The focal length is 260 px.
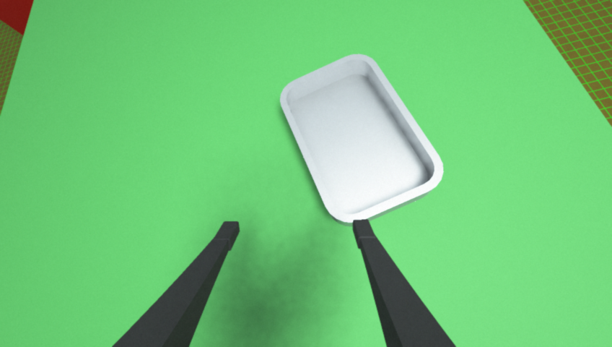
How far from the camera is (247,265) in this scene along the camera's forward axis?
25.1 cm

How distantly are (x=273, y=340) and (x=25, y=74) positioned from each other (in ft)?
1.782

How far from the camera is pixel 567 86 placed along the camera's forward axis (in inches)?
9.98

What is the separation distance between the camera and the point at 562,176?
0.228 meters

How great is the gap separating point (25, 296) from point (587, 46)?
5.636ft

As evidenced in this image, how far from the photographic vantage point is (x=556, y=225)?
0.712 feet

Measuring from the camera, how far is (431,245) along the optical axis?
0.750ft

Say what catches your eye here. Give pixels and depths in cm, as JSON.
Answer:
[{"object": "tray", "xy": [359, 140], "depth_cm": 27.0}]

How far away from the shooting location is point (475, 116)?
260mm

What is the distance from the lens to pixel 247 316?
9.30 inches

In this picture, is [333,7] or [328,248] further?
[333,7]

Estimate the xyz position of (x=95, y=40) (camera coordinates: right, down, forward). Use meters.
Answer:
(-0.329, -0.207, 0.408)

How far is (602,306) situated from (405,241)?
14.3cm

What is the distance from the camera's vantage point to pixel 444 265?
22.2cm

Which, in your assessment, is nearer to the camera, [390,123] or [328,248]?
[328,248]

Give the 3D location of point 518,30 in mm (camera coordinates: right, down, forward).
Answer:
(231, -156, 283)

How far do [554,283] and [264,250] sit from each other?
240 mm
